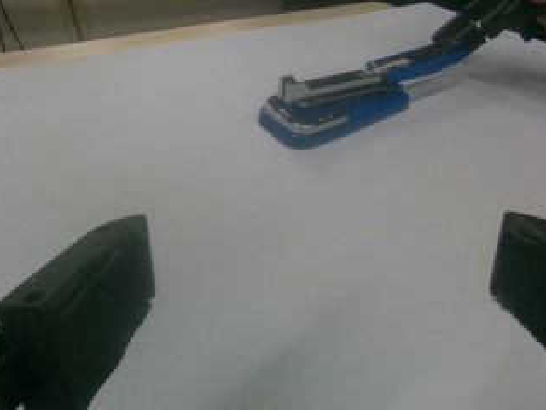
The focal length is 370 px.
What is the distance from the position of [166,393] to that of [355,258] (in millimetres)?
110

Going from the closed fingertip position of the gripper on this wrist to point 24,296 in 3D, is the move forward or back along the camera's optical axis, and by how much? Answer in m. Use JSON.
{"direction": "back", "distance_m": 0.052}

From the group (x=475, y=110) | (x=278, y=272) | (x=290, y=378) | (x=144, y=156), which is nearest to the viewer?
(x=290, y=378)

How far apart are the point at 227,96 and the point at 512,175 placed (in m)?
0.232

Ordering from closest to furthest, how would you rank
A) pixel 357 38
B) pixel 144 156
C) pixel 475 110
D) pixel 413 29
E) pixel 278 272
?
pixel 278 272 → pixel 144 156 → pixel 475 110 → pixel 357 38 → pixel 413 29

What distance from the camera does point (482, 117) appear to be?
0.323 metres

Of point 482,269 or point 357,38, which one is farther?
point 357,38

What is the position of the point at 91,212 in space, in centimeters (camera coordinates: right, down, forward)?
(-10.2, 0.4, 21.1)

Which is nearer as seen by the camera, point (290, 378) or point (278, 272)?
point (290, 378)

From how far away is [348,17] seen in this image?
0.500 m

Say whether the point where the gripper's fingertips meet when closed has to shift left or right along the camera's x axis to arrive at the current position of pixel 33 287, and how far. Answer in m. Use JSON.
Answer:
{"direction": "left", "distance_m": 0.054}

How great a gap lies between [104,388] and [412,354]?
12.6 cm

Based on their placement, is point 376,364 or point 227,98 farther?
point 227,98

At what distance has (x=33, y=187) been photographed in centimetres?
22.4

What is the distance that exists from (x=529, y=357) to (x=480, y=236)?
0.073 meters

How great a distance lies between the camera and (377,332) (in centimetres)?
16.6

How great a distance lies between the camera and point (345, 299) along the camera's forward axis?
0.178 meters

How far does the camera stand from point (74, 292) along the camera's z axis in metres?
0.064

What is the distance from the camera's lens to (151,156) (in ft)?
0.827

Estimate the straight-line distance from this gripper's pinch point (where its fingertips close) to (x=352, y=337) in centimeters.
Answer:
7.5

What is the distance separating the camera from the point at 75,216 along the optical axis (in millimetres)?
208

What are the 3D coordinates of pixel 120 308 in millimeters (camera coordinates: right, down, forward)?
(-31, 21, 77)

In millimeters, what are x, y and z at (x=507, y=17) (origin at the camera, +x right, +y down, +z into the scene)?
(223, -178, 342)

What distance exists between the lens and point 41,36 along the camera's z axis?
4.075 feet

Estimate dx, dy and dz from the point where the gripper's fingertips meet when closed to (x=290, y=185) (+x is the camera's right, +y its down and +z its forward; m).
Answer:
(-0.002, -0.020, 0.125)

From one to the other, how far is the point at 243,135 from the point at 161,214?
3.74 inches

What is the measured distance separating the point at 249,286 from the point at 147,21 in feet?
5.040
